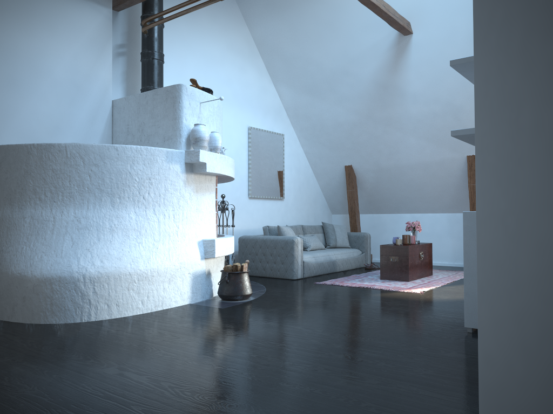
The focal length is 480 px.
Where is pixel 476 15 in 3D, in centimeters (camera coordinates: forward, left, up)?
(173, -72, 69)

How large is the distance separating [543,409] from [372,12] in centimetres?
649

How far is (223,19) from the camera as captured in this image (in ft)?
24.8

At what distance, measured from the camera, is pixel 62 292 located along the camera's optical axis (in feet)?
13.2

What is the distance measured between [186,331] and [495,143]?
2.81 metres

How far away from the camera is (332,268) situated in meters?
7.57

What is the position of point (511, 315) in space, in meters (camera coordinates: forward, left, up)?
(1.52, -0.75, -0.34)

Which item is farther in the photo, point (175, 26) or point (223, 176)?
point (175, 26)

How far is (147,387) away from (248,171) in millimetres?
5707

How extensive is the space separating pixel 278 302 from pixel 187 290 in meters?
0.95

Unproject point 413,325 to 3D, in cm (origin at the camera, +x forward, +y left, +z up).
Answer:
(389, -111, -96)

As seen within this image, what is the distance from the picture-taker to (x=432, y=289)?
5844 mm

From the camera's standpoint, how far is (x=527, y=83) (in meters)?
1.44

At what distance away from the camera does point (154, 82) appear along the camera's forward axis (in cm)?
588

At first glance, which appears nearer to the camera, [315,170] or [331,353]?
[331,353]

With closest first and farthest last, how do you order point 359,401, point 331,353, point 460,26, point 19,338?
point 359,401, point 331,353, point 19,338, point 460,26

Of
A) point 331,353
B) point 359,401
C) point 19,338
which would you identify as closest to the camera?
point 359,401

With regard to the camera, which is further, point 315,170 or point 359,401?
point 315,170

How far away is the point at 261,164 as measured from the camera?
26.9ft

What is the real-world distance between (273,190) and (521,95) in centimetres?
703

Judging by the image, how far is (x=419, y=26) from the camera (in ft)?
22.0

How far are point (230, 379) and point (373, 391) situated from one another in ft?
2.52

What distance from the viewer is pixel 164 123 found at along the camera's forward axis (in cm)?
517
